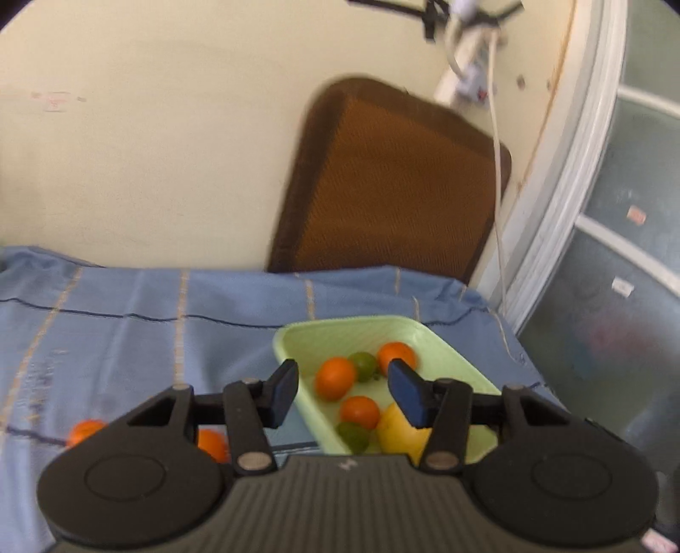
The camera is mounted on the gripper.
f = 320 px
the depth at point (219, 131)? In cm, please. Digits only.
31.7
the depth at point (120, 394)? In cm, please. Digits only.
19.8
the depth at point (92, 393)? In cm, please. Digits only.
18.5
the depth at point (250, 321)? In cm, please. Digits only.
35.6
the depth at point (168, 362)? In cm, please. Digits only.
25.2
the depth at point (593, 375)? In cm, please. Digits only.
42.2
